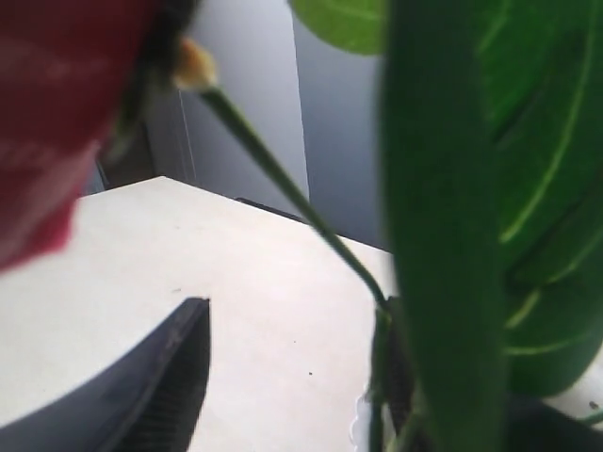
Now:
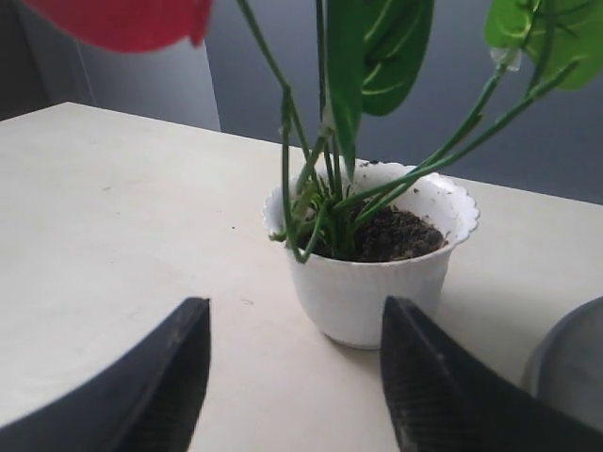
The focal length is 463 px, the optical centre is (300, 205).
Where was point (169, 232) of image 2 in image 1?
[230, 368]
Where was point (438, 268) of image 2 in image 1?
out of view
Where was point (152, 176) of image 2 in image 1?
[225, 279]
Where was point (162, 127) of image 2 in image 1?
[246, 213]
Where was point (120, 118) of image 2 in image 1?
[206, 198]
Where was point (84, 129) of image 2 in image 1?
[169, 208]
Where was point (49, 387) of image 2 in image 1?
out of view
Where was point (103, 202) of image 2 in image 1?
[166, 310]
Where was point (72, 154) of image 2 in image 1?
[150, 239]
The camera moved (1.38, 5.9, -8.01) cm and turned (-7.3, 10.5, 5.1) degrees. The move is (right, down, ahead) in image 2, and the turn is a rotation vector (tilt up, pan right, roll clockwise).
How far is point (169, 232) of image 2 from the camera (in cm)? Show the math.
Match in image 1: (230, 368)
Lens distortion: small
Without the rotation = (230, 368) rotated by (7.3, -10.5, -5.1) degrees = (157, 319)
Parallax in y = 319 - 232 = 87 px
Pixels from centre = 319 - 205 = 114 px
Depth = (focal length * move down - pixels from centre * move ahead) / parallax = (463 * 5.9 - 114 * (-8.01)) / 87 = (2731.7 - (-913.14)) / 87 = 3644.84 / 87 = 41.9 cm
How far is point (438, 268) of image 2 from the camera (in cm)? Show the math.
Match in image 1: out of view, so can't triangulate
Depth by eye ≈ 24.1 cm
